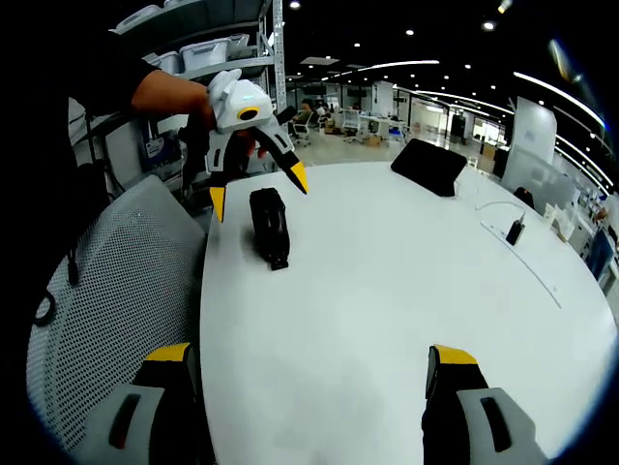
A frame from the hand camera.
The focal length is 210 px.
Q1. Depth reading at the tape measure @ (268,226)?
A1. 26.8cm

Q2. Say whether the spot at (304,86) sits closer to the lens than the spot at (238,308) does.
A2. no

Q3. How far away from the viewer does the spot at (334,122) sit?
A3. 377.5cm

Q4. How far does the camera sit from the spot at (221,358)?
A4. 17.2cm

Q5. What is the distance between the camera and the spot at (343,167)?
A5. 60.6cm

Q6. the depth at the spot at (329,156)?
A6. 287.1cm

